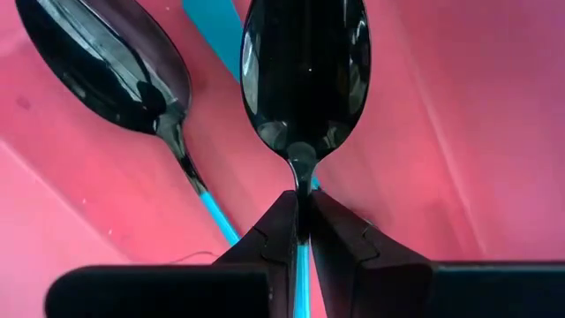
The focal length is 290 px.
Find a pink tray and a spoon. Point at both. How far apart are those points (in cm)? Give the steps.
Pink tray: at (446, 168), depth ≈ 14.9 cm
Spoon: at (109, 52), depth ≈ 9.7 cm
Difference in the image plane ≈ 15.0 cm
Depth difference = 14.9 - 9.7 = 5.2 cm
Distance = √(difference in the image plane² + depth difference²) = √(15.0² + 5.2²) = 15.9 cm
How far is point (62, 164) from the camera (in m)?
0.129
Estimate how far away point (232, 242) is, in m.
0.146
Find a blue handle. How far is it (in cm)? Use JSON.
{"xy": [228, 232], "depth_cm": 14.4}
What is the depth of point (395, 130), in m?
0.139
